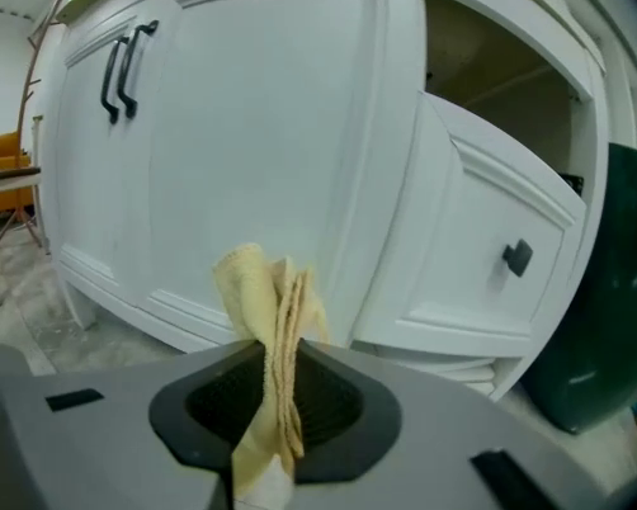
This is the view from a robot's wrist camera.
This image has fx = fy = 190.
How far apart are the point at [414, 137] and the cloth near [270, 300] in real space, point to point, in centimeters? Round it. The distance separating the point at [414, 137] and the cloth near [270, 300] is roughly 16cm.
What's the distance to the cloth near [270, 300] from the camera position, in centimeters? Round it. Looking through the camera, the cloth near [270, 300] is about 10cm away.
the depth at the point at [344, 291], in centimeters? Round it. The range from the camera to the point at [344, 291] is 18cm.
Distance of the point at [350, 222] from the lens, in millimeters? The estimated depth of the point at [350, 222] from the camera is 160mm.
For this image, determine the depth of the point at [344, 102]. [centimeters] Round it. The point at [344, 102] appears at a camera distance of 13cm.
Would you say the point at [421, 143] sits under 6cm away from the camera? no
